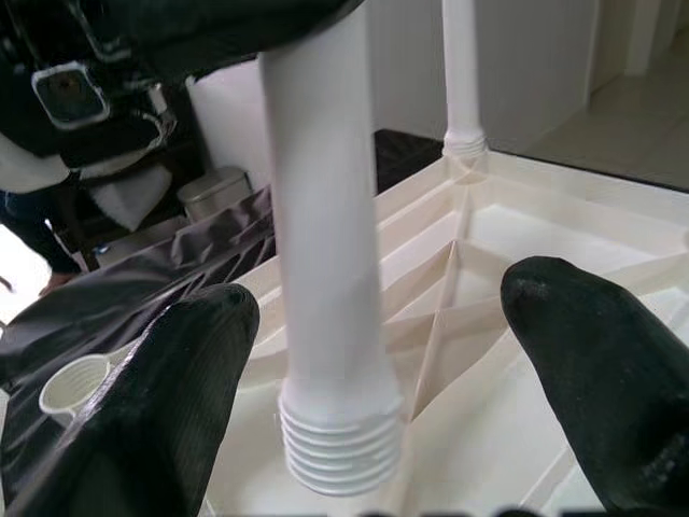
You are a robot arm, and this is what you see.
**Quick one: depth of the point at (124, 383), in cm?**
It's about 6.2 cm away.

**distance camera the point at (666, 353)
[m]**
It's 0.063 m away.

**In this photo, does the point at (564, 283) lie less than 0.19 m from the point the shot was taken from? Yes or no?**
Yes.

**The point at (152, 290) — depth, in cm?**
It's roughly 48.3 cm from the lens.

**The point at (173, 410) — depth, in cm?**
Roughly 6.2 cm.

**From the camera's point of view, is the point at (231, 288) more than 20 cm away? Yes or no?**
No.

